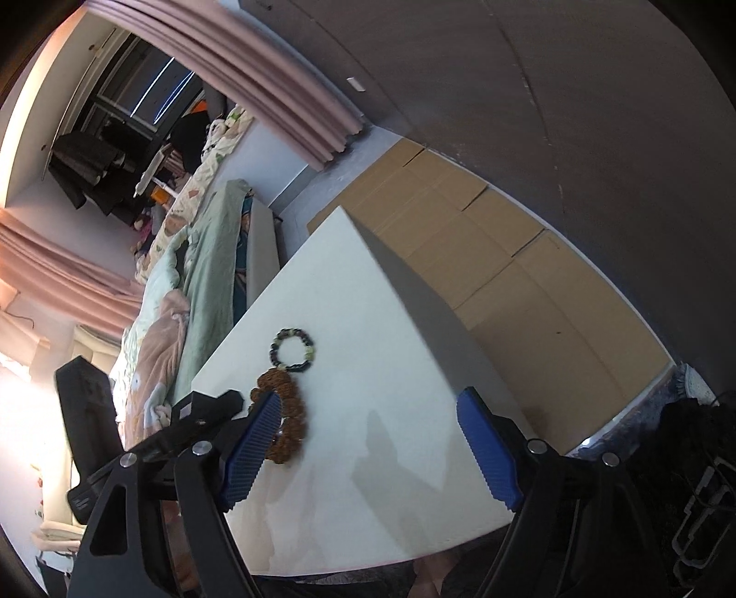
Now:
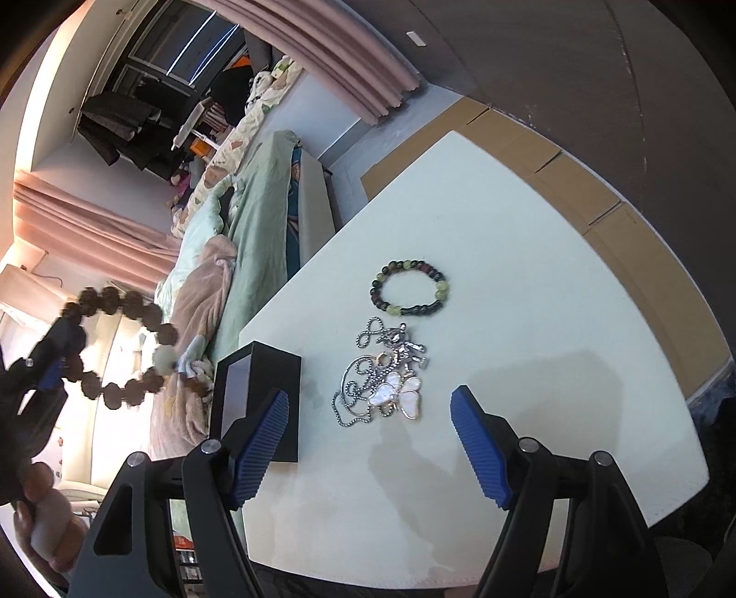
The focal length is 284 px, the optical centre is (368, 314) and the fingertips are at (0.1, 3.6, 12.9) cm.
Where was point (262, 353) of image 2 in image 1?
[200, 401]
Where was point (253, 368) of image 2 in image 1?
[192, 414]
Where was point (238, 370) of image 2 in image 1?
[185, 414]
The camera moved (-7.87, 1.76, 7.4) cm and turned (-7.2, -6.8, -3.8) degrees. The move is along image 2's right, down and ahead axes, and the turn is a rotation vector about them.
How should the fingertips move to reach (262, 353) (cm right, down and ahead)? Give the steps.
In image 1: (200, 401)
Lens distortion: too large to triangulate
Depth by eye ≈ 26.7 cm
Right of the camera ≈ -10.5 cm
Down from the camera ≈ 3.8 cm
From the fingertips = (right, down, depth) − fingertips = (-10.5, 3.8, 26.7) − (0.1, 3.6, 12.9) = (-10.6, 0.2, 13.8) cm
If I closed now, would that point be between the fingertips? no
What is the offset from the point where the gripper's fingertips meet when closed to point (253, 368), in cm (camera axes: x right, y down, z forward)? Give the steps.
In image 1: (192, 414)
Lens distortion: too large to triangulate
Depth by eye ≈ 25.3 cm
Right of the camera ≈ -11.0 cm
Down from the camera ≈ 5.2 cm
From the fingertips = (right, down, depth) − fingertips = (-11.0, 5.2, 25.3) − (0.1, 3.6, 12.9) = (-11.1, 1.6, 12.4) cm
If I closed now, would that point be between the fingertips? no
